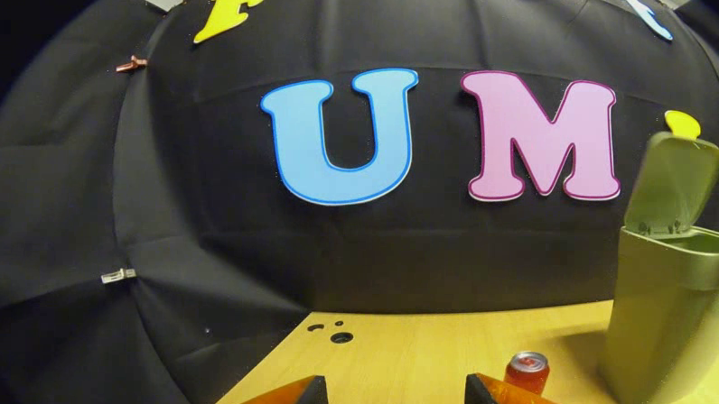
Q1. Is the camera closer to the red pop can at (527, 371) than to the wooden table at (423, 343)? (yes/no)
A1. yes

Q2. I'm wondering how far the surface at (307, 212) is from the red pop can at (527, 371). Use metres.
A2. Best guess: 0.554 m.

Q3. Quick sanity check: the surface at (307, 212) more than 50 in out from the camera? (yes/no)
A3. no

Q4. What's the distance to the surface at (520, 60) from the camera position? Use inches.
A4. Maybe 19.0 in.

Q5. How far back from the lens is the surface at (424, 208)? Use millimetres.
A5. It's about 592 mm away.

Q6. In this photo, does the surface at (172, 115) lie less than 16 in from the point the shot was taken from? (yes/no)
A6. no

